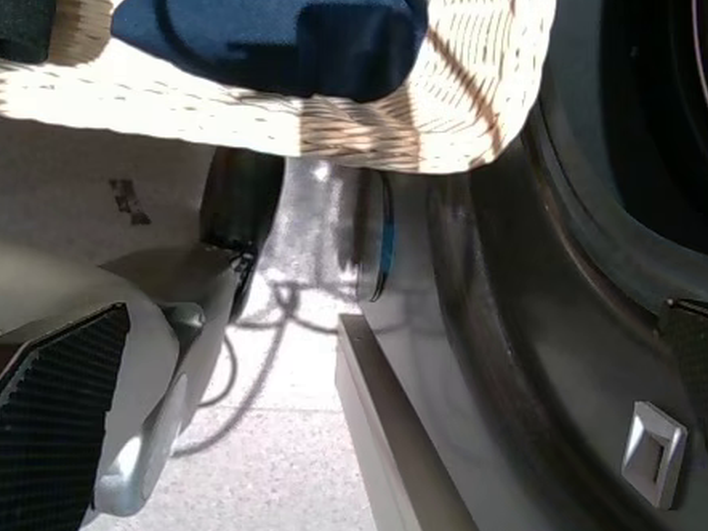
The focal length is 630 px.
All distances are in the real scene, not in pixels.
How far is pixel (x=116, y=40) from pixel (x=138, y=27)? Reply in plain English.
I get 0.011 m.

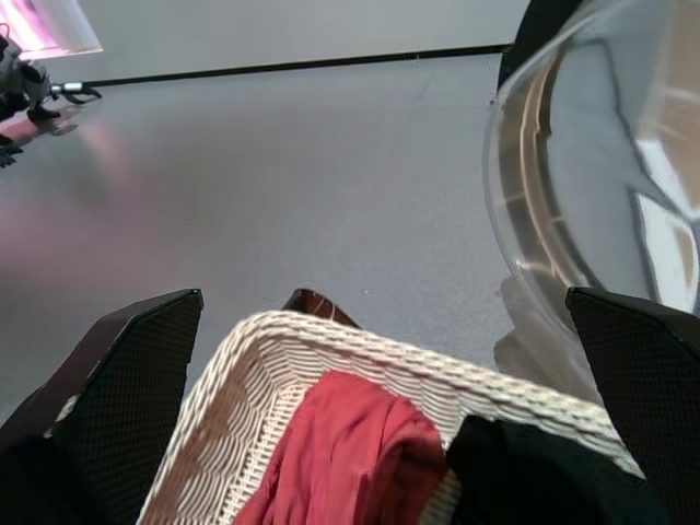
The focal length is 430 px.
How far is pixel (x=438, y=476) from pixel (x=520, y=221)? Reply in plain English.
I get 0.203 m.

